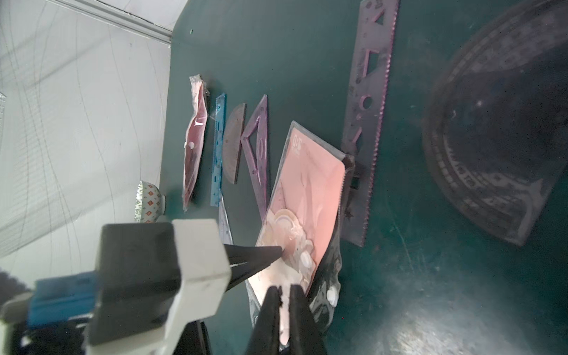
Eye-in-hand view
Relative to the camera, the point at (393,103) sits at a depth of 0.150 metres.
Looking at the point at (0,80) and the point at (227,82), what sits nearer the lens is the point at (227,82).
The depth at the point at (10,233) is 0.528 metres.
The point at (312,289) lies at roughly 0.182 metres from the camera.
The point at (69,207) lies at roughly 0.590 metres from the camera.
